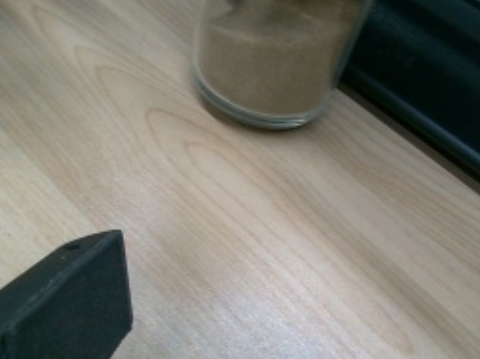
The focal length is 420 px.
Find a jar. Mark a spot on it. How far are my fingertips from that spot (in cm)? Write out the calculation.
Where the fingertips would meet: pixel (323, 240), depth ≈ 11.2 cm
Jar: pixel (278, 29), depth ≈ 13.6 cm
Forward = object depth - fingertip depth = 13.6 - 11.2 = 2.4 cm
Right of the fingertips ≈ -1.3 cm
Down from the fingertips ≈ -6.7 cm
Straight-line distance = √(forward² + right² + down²) = √(2.4² + (-1.3)² + (-6.7)²) = 7.2 cm
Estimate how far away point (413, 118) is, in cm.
19.1
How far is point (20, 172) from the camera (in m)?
0.125
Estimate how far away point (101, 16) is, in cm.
18.7
